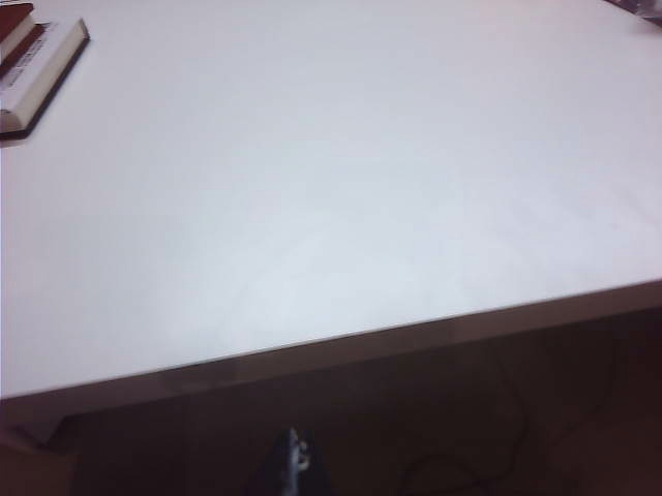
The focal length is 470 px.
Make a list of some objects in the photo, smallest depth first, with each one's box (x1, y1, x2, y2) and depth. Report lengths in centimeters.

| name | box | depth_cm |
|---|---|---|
| white book | [0, 20, 89, 138] | 35.6 |
| brown book | [0, 3, 43, 78] | 38.7 |

